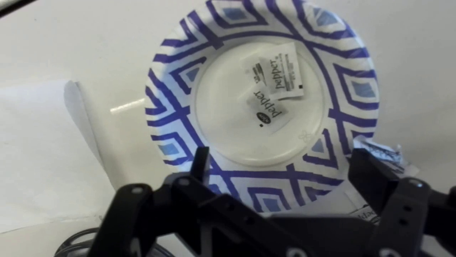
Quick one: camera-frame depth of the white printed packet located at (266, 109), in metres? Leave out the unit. 0.199
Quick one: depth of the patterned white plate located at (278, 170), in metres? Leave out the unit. 0.209
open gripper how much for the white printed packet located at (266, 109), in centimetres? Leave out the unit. 2.0
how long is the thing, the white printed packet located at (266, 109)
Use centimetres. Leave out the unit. 3.9
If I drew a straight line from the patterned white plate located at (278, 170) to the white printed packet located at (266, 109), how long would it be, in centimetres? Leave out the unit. 5.0
